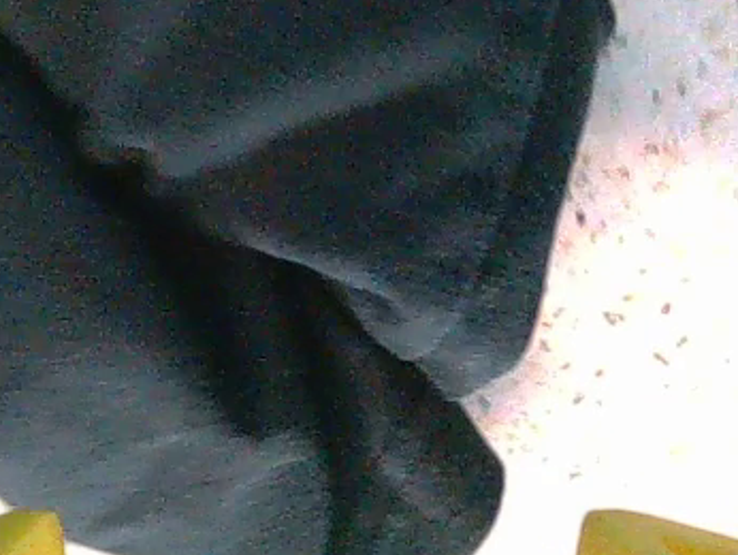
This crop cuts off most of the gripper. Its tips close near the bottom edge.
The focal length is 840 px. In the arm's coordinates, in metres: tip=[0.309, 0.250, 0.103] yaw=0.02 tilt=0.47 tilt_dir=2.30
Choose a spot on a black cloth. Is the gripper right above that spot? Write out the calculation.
Black cloth: at (105, 88)
Going straight down, the gripper lands at: (422, 398)
Error right in the picture ≈ -0.046 m
Error up in the picture ≈ 0.055 m
Picture right, in the arm's axes = (cos(yaw), sin(yaw)) = (cos(0.02), sin(0.02)) = (1.000, 0.020)
Picture up, in the arm's axes = (-sin(yaw), cos(yaw)) = (-0.020, 1.000)
Move = error right * picture right + error up * picture up = -0.046 * (1.000, 0.020) + 0.055 * (-0.020, 1.000) = (-0.047, 0.054) m
New position = tip + move = (0.309, 0.250) + (-0.047, 0.054) = (0.262, 0.304) m
Distance to move = sqrt((-0.047)^2 + 0.054^2) = 0.072 m
Lined up (within 0.02 m)? 0.072 >= 0.02, so no
